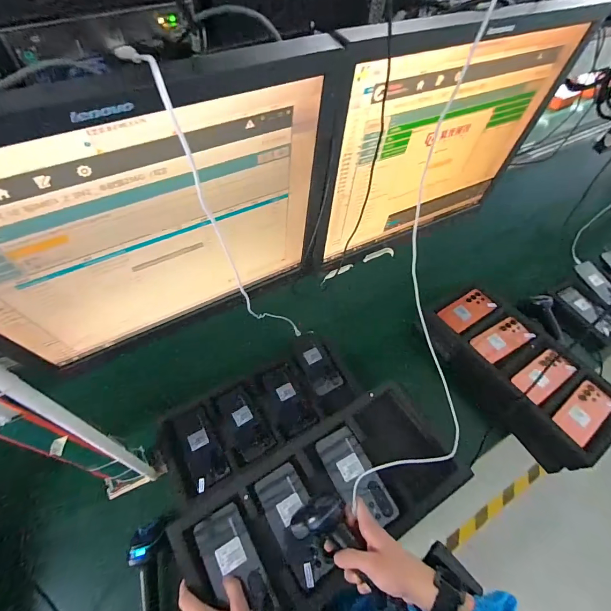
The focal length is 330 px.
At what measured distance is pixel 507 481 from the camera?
131.3cm

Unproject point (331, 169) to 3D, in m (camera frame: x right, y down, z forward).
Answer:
(0.029, -0.152, 0.370)

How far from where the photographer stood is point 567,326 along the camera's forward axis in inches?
40.75

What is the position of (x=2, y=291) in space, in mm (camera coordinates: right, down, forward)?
(-261, -12, 286)

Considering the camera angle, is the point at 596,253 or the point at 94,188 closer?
the point at 94,188

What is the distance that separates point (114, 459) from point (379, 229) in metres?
0.616

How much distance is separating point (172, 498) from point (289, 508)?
1.005 ft

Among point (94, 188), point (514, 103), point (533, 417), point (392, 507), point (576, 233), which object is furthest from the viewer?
point (576, 233)

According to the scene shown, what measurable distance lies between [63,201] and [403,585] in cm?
53.3

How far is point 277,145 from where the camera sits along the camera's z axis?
31.0 centimetres

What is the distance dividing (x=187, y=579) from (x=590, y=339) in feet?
3.904

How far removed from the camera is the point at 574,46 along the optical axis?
418mm

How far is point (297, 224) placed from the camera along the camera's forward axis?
42.5 centimetres

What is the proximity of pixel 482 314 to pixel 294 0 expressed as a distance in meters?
0.829

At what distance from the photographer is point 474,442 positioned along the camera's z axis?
761 mm

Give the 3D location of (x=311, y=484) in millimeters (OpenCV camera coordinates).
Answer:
(10, 314, 582)

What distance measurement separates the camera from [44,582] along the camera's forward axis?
24.38 inches

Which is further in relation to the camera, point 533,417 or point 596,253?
point 596,253

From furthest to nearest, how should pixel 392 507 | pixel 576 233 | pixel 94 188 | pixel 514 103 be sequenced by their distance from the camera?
pixel 576 233
pixel 392 507
pixel 514 103
pixel 94 188

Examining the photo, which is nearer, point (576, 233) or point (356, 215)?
point (356, 215)

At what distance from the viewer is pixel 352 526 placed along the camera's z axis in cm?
47.3

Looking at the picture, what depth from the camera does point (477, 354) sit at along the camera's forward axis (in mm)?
862

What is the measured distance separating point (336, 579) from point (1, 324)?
0.549 m
